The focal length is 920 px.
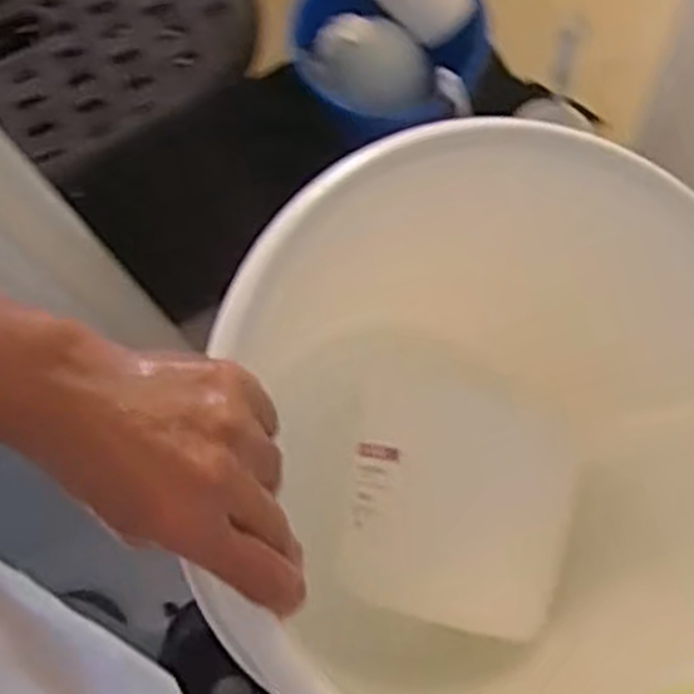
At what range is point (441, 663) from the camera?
1.912ft

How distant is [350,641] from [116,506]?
0.849 ft

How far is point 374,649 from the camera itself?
0.585 meters

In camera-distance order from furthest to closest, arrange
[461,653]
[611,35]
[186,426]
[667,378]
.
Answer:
[611,35]
[461,653]
[667,378]
[186,426]

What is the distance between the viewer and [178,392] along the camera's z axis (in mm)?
370

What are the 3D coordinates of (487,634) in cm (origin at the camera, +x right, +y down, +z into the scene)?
(8.6, 16.5, 58.3)

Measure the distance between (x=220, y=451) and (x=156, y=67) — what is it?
56.0cm

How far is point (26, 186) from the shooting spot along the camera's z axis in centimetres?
68.7

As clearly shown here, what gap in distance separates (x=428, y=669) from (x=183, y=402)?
292 millimetres

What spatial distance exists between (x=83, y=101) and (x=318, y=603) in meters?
0.495

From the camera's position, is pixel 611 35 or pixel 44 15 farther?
pixel 611 35

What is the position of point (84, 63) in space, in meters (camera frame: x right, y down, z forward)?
(-0.239, -0.261, 0.849)

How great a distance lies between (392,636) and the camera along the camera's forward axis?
0.584 m

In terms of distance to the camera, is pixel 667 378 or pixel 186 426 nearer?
pixel 186 426

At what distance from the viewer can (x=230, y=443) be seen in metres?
0.365

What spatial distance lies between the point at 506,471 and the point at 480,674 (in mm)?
113

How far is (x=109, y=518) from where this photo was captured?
1.215 ft

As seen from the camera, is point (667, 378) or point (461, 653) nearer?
point (667, 378)

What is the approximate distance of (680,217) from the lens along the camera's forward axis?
1.514ft

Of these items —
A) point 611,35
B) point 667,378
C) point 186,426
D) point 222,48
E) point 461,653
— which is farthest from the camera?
point 611,35

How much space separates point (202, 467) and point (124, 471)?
0.090 ft

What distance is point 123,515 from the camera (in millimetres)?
368

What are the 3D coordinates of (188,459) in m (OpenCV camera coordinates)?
(-0.056, 0.038, 0.361)
